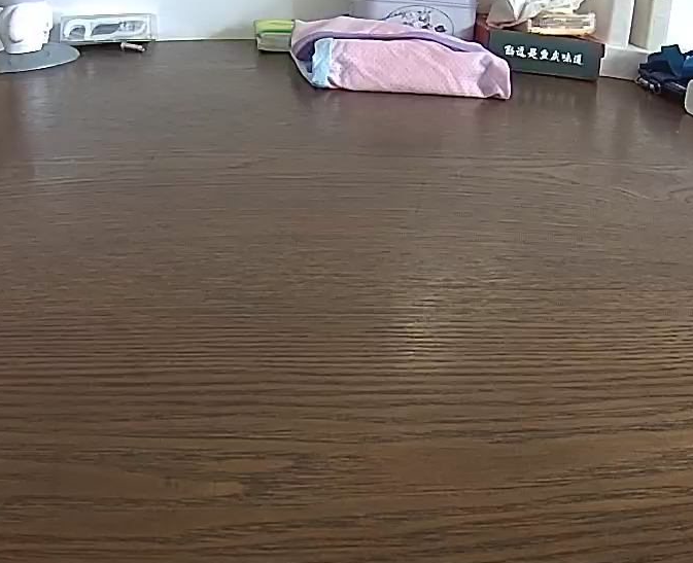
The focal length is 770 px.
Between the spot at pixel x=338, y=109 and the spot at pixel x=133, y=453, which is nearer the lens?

The spot at pixel x=133, y=453.

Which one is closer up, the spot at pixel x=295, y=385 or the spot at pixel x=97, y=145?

The spot at pixel x=295, y=385.

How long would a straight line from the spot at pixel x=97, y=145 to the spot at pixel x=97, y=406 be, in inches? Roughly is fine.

9 inches.

